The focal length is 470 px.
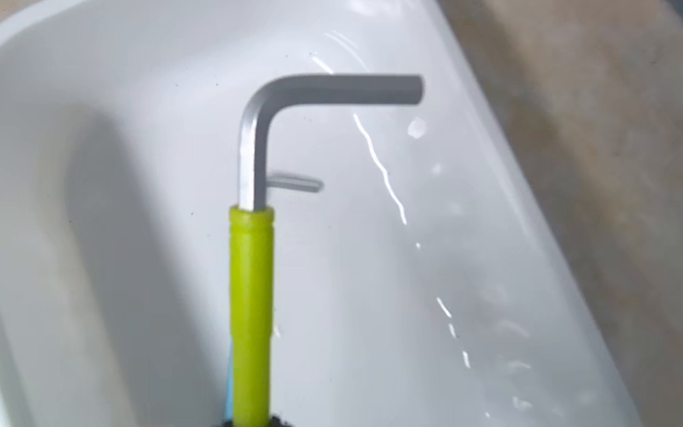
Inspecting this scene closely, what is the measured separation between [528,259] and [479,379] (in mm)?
69

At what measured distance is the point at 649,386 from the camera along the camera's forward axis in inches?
9.46

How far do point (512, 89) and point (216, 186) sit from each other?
14.3 cm

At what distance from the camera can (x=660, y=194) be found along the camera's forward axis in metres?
0.254

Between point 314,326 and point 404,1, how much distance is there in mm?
118

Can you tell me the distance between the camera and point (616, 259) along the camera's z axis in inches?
9.60

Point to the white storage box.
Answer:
[11, 211]

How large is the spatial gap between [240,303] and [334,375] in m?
0.137

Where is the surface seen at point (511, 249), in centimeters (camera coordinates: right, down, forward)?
(5.0, 1.0, 16.4)

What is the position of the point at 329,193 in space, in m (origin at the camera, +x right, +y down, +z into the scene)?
(-0.007, -0.008, 0.204)

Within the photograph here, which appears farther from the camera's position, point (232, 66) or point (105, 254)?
point (232, 66)

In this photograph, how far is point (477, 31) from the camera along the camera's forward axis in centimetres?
23.8

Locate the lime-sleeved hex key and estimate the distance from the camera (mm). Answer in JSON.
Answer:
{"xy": [251, 299], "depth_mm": 69}

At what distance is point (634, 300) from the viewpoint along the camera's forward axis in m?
0.244

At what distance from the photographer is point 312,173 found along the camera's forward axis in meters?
0.203

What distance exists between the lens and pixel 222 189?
192 millimetres

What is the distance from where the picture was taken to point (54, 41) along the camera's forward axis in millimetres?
130

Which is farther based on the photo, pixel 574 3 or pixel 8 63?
pixel 574 3
